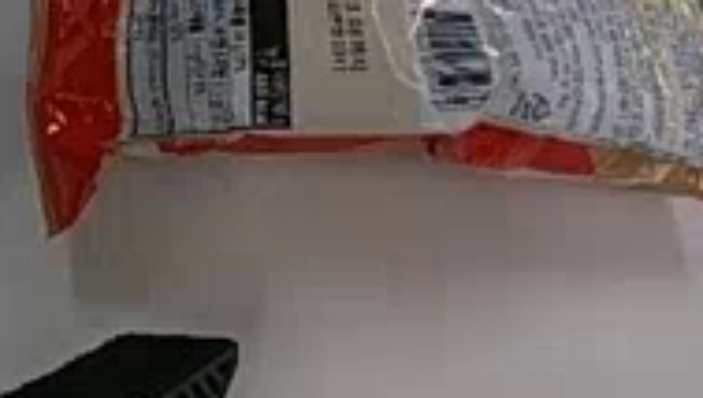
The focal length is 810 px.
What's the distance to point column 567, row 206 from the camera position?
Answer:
Approximately 25.8 centimetres.
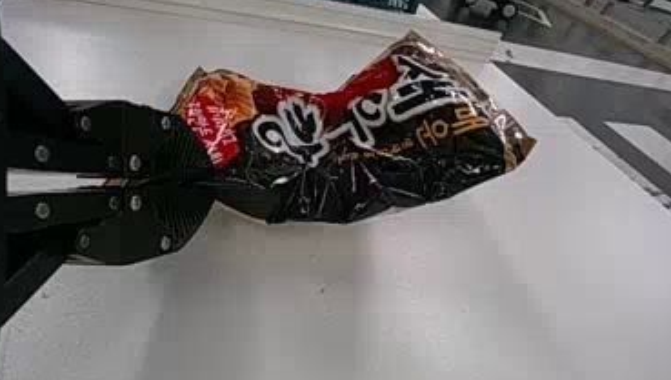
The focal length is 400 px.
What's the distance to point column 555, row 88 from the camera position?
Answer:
Approximately 313.0 centimetres.
